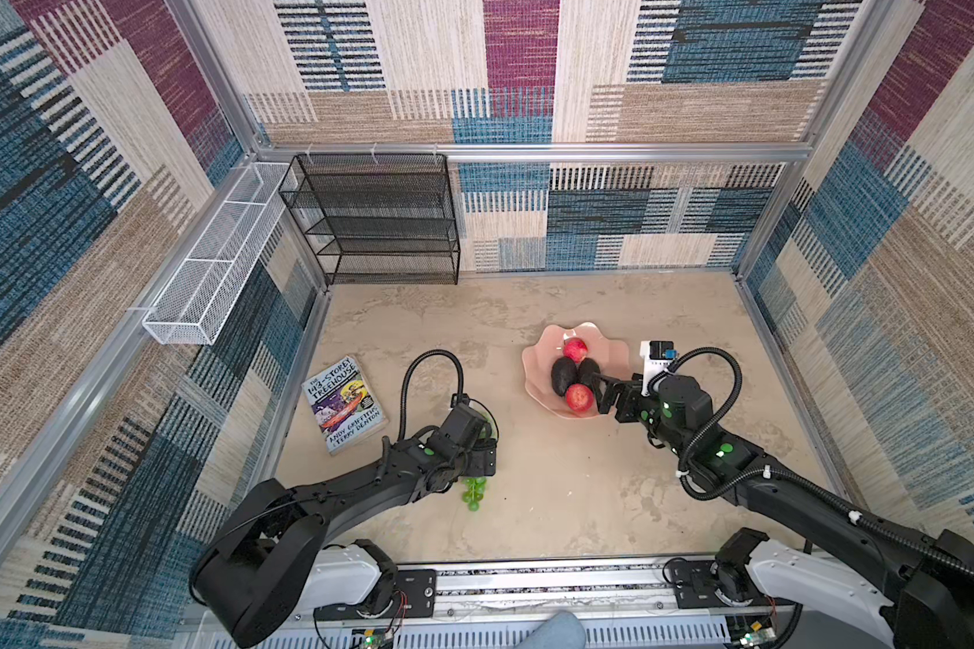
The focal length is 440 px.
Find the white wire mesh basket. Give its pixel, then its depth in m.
(194, 305), 0.718 m
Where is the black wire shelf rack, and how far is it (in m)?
(369, 219), 1.129 m
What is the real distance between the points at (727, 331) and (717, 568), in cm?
60.1
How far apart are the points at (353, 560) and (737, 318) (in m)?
1.011
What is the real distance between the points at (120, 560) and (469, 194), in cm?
90.9
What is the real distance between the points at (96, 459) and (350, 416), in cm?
40.6
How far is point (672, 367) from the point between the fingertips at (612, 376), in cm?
14.6
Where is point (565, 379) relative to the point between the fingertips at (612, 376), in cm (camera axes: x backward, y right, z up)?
-13.5, -7.4, -2.4
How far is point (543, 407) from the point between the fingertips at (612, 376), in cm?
17.6
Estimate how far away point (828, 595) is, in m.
0.531
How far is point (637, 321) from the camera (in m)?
1.141
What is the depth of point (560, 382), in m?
0.959
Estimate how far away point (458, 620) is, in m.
0.727
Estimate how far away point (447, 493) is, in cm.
76.4
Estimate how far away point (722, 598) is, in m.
0.734
